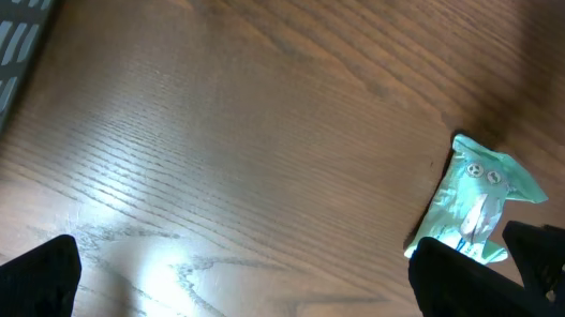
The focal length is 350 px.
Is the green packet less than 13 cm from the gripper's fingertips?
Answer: No
